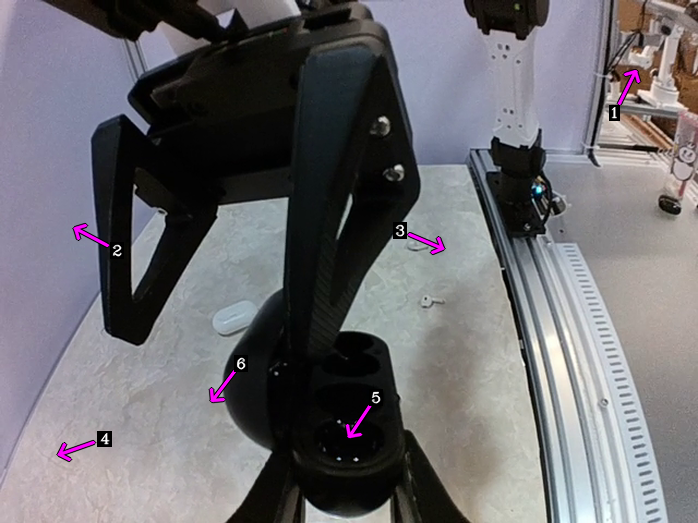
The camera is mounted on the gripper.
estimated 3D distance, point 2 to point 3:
66 centimetres
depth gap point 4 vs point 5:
28 centimetres
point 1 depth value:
91 centimetres
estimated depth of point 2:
57 centimetres
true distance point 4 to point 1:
177 centimetres
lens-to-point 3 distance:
57 centimetres
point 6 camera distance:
42 centimetres
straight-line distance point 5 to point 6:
40 centimetres
